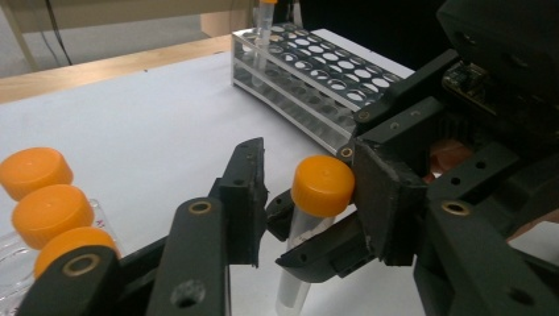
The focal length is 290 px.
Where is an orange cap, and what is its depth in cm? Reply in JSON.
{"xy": [324, 181], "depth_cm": 9.9}
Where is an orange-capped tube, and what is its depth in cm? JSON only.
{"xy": [81, 237], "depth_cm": 8.8}
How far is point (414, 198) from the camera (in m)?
0.069
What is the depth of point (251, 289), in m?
0.201
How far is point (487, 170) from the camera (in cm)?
9.3
